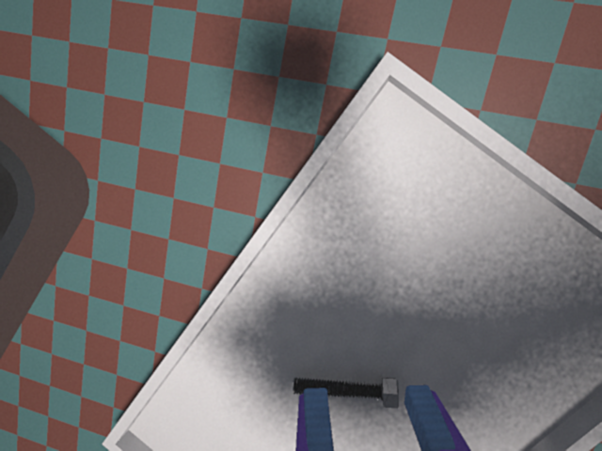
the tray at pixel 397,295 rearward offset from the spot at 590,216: 23mm
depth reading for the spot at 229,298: 138mm
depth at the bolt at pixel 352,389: 128mm
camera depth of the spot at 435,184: 117mm
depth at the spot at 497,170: 113mm
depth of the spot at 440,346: 126mm
